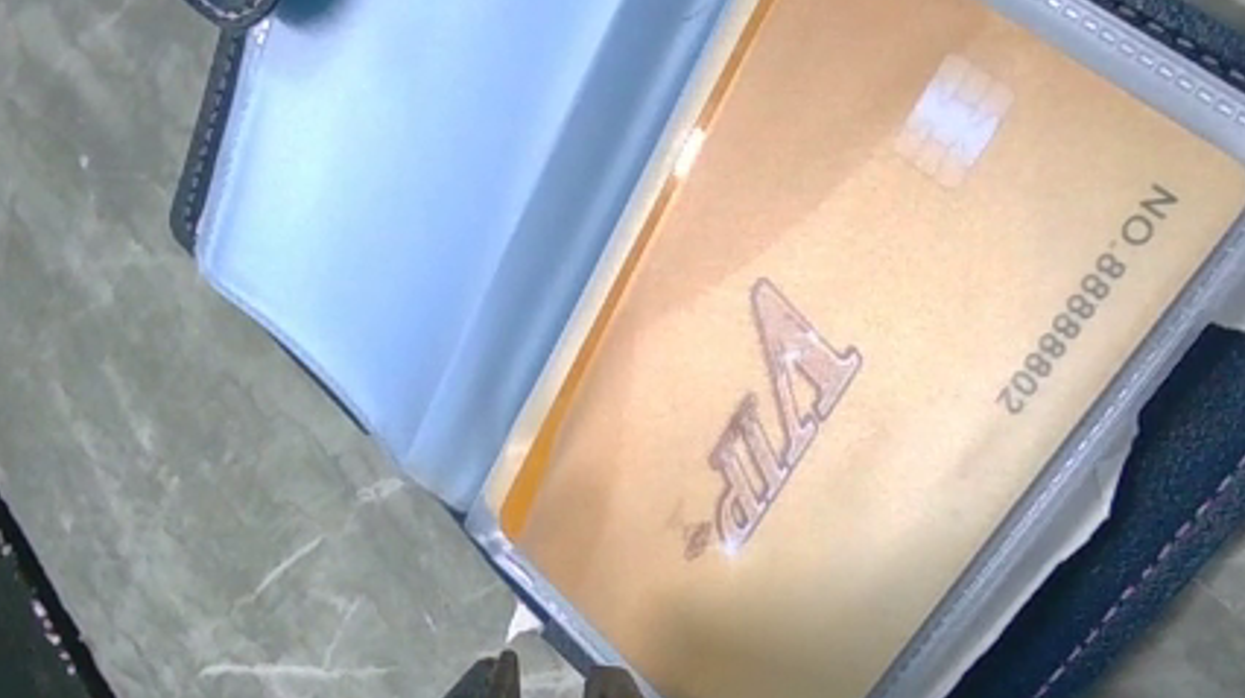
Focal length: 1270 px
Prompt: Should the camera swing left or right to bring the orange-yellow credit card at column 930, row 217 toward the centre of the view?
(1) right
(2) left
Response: (1)

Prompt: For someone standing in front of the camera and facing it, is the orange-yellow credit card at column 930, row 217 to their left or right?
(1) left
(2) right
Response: (1)

